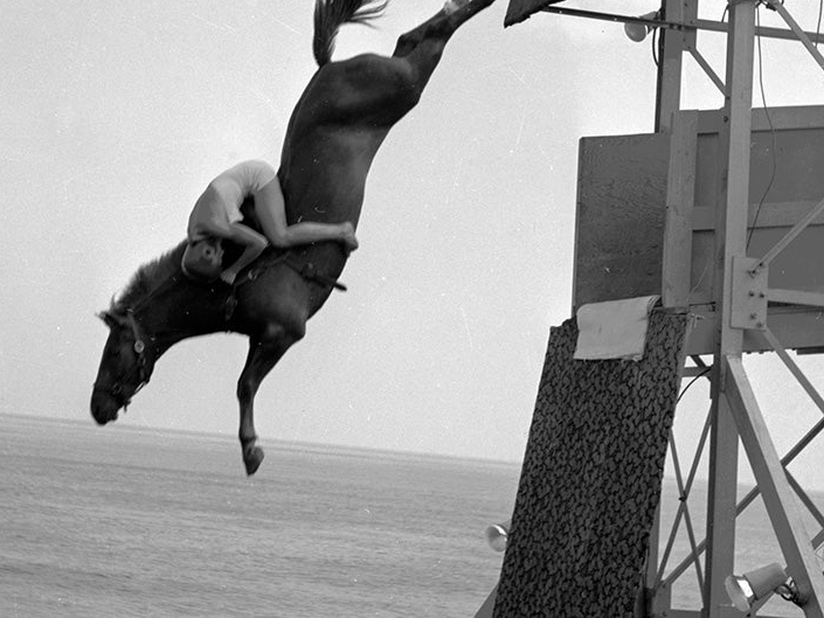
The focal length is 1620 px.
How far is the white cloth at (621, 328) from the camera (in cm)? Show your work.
Endpoints: (575, 321), (648, 321)
True size ≈ 32.8 cm
Size in pixels = 648 - 575 = 73 px
Depth = focal length × true size / size in pixels = 1620 × 32.8 / 73 = 727.9 cm
